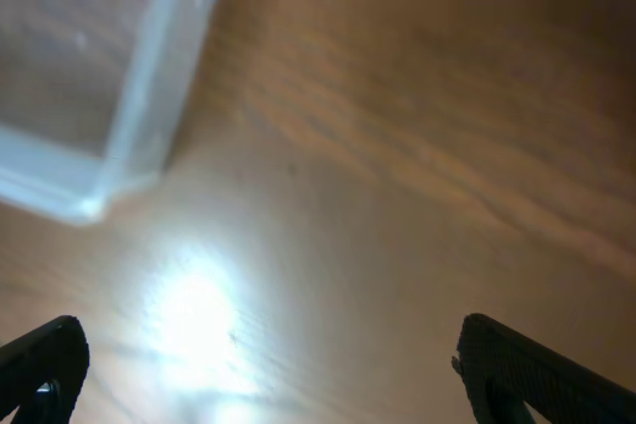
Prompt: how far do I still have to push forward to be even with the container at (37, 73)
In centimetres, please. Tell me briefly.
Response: The container at (37, 73): 23.5cm.

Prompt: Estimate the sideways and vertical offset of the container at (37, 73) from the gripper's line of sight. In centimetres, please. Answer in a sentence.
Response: Adjust 17.2cm left and 3.6cm up.

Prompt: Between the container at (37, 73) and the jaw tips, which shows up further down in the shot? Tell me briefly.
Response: In the shot, the jaw tips appear further down.

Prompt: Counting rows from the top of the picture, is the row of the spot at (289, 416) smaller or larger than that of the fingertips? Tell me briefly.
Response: The row number is larger for the spot at (289, 416).

